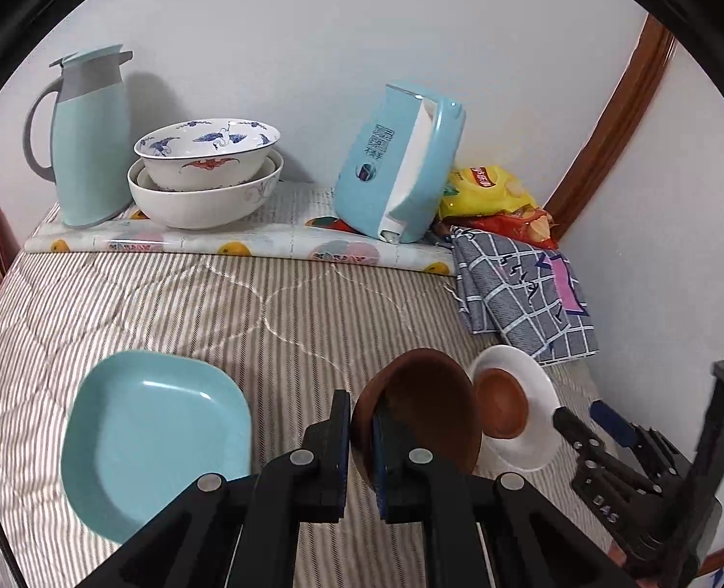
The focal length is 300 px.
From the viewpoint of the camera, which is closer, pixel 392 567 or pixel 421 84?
pixel 392 567

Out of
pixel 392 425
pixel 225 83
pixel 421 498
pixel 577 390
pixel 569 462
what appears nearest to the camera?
pixel 421 498

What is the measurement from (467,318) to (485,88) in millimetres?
386

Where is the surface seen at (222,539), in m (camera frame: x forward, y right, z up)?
(0.047, -0.034, -0.058)

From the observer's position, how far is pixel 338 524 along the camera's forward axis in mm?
172

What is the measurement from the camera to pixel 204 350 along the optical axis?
232 millimetres

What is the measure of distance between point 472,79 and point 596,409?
48.4 cm

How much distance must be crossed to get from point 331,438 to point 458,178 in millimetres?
468

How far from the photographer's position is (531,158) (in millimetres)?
491

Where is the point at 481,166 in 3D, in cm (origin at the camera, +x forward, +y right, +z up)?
(50.1, 22.6, 24.8)

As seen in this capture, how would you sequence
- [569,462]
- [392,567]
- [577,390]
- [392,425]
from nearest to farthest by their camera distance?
[392,425] → [392,567] → [569,462] → [577,390]

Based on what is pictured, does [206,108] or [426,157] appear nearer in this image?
[426,157]

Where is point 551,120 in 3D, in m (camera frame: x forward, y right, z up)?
(0.421, 0.368, 0.352)

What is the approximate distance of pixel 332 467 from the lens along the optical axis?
71mm

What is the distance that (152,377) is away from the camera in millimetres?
181

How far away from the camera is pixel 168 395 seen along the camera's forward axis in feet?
0.594

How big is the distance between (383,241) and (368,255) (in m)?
0.044

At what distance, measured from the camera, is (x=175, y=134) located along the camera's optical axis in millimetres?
307

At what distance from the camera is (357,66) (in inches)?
13.33

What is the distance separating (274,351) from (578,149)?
707 millimetres

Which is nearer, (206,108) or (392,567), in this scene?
(392,567)

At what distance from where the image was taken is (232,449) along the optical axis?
0.170 m

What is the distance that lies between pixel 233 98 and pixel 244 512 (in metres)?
0.468
